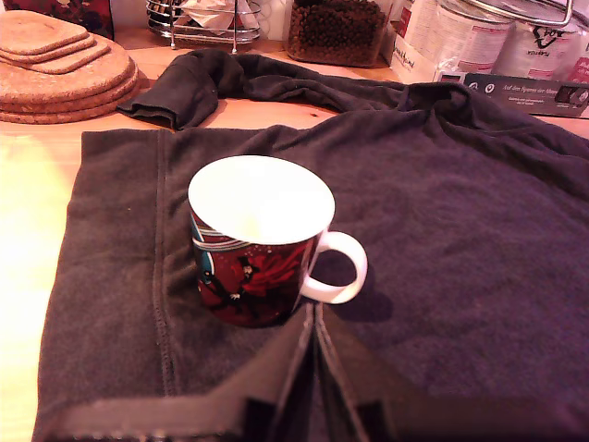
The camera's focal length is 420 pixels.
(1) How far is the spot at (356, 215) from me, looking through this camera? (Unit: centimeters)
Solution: About 36.1 centimeters.
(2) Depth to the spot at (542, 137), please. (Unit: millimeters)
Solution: Roughly 500 millimeters.
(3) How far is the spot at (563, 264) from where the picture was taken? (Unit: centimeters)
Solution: Around 35.6 centimeters.
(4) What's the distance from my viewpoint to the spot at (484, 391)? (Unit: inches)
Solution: Looks like 10.0 inches.
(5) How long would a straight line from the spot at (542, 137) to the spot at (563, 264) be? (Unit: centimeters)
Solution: That's roughly 21.0 centimeters.
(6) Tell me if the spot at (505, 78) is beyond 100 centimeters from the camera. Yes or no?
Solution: no
